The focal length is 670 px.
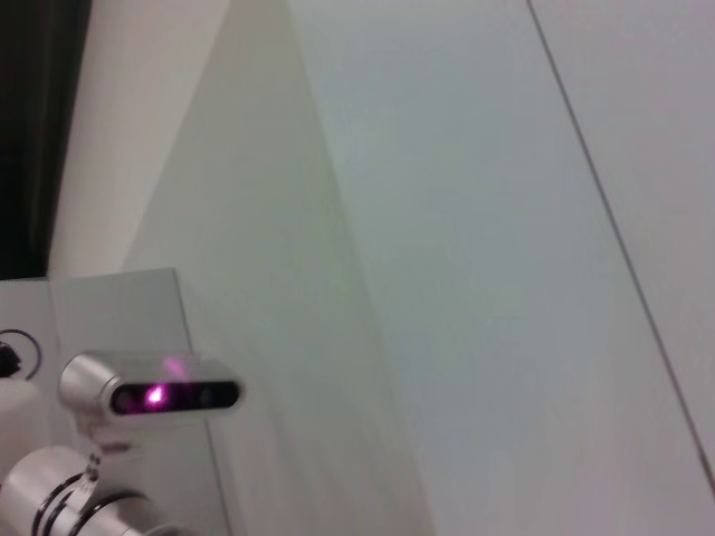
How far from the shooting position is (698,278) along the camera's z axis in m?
0.472

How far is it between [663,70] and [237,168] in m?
0.900

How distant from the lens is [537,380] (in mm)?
623

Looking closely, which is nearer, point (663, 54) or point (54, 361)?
point (663, 54)

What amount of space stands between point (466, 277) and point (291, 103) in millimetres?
490

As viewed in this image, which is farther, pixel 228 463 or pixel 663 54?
pixel 228 463

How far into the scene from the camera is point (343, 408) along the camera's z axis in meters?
1.036

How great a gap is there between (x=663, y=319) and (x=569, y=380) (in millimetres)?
115

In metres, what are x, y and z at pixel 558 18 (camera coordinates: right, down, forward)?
(0.156, -0.204, 0.554)

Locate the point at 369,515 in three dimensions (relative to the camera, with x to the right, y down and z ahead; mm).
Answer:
(6, 371, 1025)

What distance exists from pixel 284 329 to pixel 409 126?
1.781ft

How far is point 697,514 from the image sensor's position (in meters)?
0.498

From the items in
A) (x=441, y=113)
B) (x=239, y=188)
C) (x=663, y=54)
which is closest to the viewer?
(x=663, y=54)

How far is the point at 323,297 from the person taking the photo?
3.378 ft

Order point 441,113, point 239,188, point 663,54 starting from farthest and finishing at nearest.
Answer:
point 239,188 → point 441,113 → point 663,54

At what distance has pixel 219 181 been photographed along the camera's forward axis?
4.430ft

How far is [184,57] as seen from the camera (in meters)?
1.447

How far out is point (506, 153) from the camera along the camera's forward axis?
619 millimetres

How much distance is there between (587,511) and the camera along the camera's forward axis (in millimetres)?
595

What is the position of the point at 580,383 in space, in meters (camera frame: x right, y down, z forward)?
(0.183, 0.097, 0.578)

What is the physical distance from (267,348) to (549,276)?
76.6 cm

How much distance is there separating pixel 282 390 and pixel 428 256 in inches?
23.40
